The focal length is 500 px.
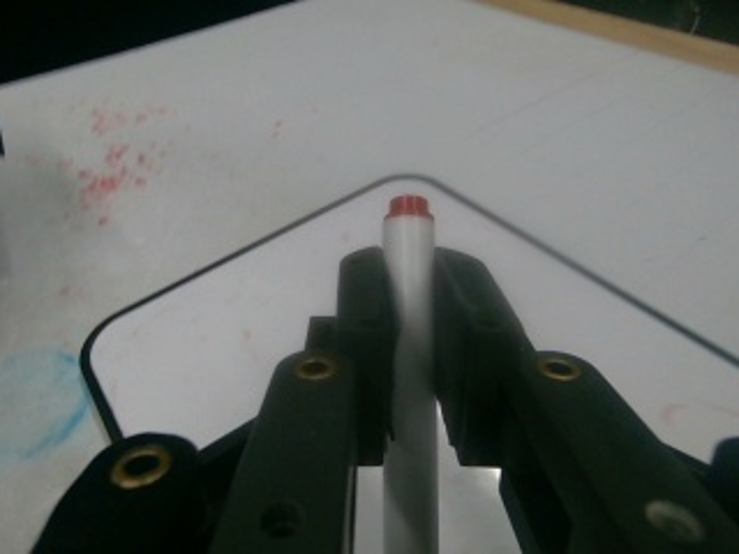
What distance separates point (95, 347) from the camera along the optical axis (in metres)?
0.174

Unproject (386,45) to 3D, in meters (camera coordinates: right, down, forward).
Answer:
(0.013, -0.169, 0.365)

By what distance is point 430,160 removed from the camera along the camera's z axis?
0.252 m

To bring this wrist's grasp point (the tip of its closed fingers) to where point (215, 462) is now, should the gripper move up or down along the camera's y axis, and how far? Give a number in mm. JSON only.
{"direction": "down", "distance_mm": 18}

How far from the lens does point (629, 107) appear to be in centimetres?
27.7

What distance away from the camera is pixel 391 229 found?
0.317ft

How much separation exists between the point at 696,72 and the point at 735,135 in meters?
0.076

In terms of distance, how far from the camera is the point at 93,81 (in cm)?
34.9

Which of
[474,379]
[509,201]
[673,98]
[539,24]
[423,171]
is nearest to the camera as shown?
[474,379]

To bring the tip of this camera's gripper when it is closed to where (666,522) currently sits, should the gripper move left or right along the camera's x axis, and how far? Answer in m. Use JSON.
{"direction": "right", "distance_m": 0.019}

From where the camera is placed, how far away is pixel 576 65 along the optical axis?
0.320 meters

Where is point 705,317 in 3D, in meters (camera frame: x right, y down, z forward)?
(0.114, 0.014, 0.170)

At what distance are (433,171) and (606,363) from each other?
0.125 meters

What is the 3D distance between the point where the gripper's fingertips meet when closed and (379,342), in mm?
36

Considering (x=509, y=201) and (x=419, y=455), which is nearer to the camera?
(x=419, y=455)

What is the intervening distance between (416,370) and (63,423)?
12.5 cm

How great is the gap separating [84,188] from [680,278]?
27.2cm

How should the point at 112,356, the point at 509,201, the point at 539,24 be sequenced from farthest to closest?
the point at 539,24 > the point at 509,201 > the point at 112,356

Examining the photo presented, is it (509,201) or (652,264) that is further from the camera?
(509,201)

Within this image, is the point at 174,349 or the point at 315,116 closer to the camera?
the point at 174,349

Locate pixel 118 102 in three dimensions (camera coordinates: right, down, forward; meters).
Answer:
(-0.162, -0.113, 0.322)

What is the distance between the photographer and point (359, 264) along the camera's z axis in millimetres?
97

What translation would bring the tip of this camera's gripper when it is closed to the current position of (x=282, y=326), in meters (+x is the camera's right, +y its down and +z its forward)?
(-0.038, 0.011, 0.062)

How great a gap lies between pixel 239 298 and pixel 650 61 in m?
0.301

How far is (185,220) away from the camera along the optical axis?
0.746 ft

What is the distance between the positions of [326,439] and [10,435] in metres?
0.147

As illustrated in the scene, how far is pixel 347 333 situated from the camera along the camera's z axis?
7.6cm
